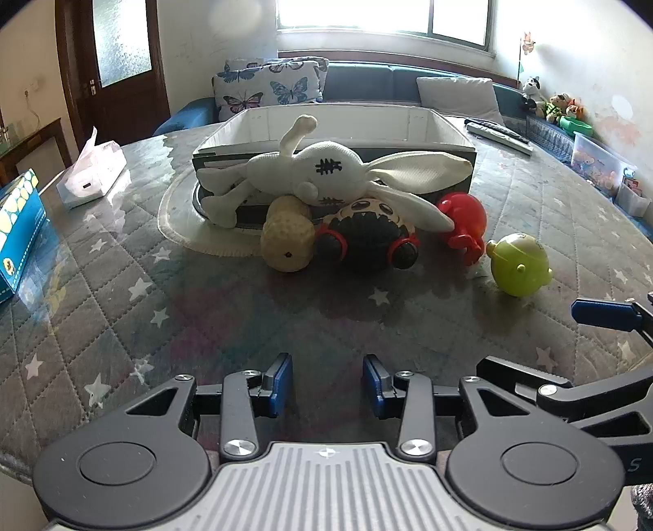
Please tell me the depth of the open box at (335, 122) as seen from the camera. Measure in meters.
0.396 m
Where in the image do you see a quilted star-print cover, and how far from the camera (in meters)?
(122, 326), 0.191 m
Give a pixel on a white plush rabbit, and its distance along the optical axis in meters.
(326, 175), 0.204 m
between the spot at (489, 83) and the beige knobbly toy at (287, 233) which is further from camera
the spot at (489, 83)
